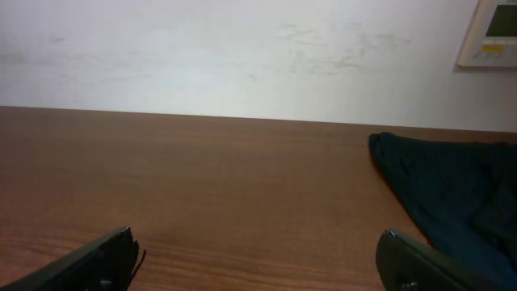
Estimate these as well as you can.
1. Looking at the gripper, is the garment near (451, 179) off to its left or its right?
right
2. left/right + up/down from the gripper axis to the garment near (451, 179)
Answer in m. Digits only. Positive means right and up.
(0.298, -0.142)
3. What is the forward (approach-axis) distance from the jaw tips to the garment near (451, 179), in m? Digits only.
0.272
